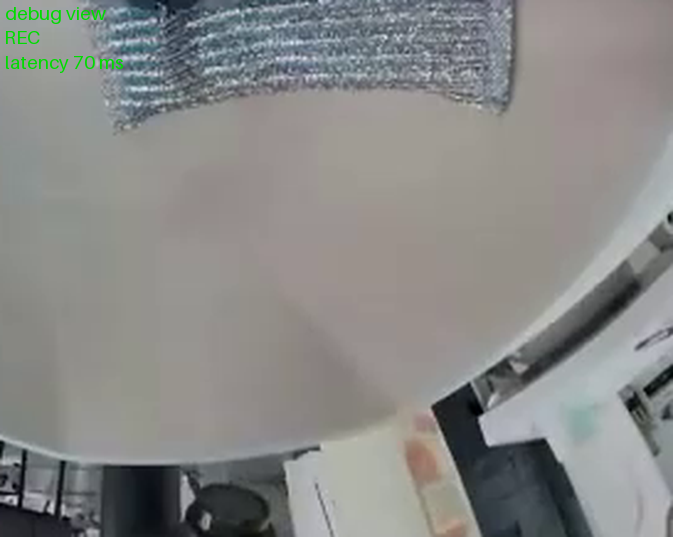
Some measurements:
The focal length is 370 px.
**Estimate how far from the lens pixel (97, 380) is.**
12.4 cm

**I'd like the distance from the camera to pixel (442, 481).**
29.6 cm

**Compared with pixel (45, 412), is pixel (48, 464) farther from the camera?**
yep

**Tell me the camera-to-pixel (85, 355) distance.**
12.6 cm

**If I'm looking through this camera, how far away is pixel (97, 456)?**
11.4 cm

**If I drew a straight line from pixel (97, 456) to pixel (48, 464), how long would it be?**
256.0 cm

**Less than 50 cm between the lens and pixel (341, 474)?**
yep

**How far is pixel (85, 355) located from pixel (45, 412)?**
2.8 cm

